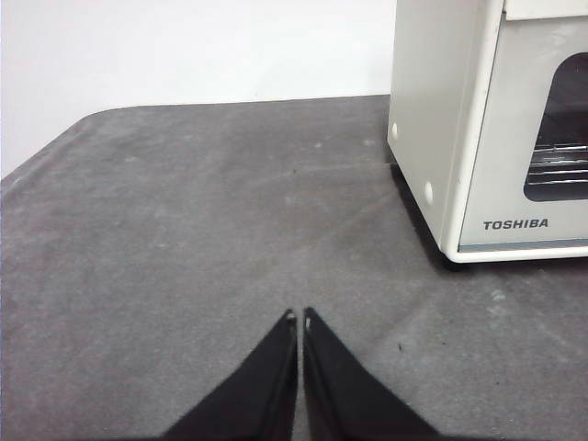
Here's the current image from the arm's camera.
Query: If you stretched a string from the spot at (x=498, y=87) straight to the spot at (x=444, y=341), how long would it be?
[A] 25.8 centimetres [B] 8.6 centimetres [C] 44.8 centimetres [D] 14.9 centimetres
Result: [D] 14.9 centimetres
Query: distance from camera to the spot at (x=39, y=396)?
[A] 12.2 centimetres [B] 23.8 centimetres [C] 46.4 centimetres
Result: [B] 23.8 centimetres
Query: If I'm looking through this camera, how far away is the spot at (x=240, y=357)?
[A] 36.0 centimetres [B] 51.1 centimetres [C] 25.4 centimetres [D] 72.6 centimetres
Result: [C] 25.4 centimetres
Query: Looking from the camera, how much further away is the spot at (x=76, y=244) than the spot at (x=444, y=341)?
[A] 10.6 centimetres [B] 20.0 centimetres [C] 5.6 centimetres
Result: [A] 10.6 centimetres
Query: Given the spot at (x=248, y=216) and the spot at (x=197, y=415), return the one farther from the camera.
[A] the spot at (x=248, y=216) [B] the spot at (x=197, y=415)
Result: [A] the spot at (x=248, y=216)
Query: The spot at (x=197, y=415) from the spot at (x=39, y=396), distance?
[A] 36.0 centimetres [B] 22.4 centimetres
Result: [B] 22.4 centimetres
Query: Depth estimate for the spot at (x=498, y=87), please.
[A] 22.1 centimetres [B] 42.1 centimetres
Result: [A] 22.1 centimetres
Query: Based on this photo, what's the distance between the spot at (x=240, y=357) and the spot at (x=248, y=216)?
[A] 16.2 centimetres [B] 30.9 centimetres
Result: [A] 16.2 centimetres
